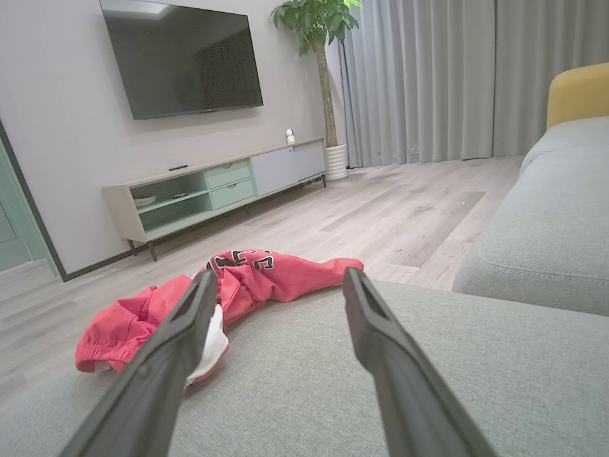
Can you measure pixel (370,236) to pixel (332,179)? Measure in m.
approximately 1.99 meters
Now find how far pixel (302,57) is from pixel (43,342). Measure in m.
approximately 3.39 meters
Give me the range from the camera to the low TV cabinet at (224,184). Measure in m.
approximately 2.31 meters
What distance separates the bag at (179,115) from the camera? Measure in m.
no bag in this image
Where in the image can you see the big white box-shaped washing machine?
not visible
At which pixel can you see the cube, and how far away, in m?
no cube visible
